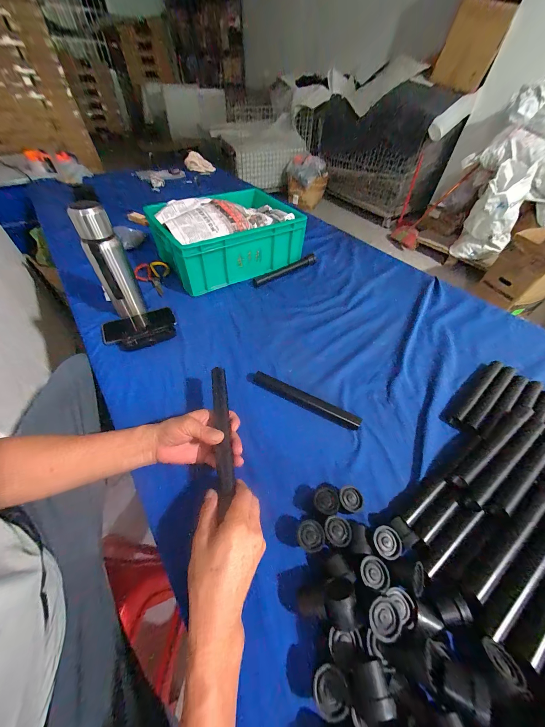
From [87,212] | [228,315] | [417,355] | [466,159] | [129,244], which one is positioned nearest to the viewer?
[87,212]

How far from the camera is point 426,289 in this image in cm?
74.7

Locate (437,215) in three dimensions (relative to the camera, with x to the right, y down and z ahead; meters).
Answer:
(1.477, -1.327, 2.221)

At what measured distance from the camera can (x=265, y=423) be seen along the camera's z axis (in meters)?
0.48

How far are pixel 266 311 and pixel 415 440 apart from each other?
45.6 centimetres

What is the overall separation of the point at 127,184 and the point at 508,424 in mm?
1668

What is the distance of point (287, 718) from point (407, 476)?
1.024 ft

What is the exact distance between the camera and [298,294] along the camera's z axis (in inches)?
28.31

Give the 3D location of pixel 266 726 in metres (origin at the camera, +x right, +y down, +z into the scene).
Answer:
(-0.006, 0.362, 0.247)

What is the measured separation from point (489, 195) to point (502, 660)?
2.36m

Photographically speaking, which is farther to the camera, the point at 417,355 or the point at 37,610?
the point at 417,355

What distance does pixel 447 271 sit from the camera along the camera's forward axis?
205.8 centimetres

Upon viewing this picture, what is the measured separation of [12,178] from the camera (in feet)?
3.81

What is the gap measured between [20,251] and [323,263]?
1.41m

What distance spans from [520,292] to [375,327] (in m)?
1.51

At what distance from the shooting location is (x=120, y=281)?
555mm

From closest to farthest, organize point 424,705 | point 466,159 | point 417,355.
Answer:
point 424,705 → point 417,355 → point 466,159

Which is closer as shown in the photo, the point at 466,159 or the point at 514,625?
the point at 514,625

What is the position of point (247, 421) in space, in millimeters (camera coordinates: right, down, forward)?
(-48, 114, 482)

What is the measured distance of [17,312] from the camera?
96.4cm

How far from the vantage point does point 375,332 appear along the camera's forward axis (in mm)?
628

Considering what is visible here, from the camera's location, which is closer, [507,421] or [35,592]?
[35,592]

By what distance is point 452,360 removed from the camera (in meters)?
0.57
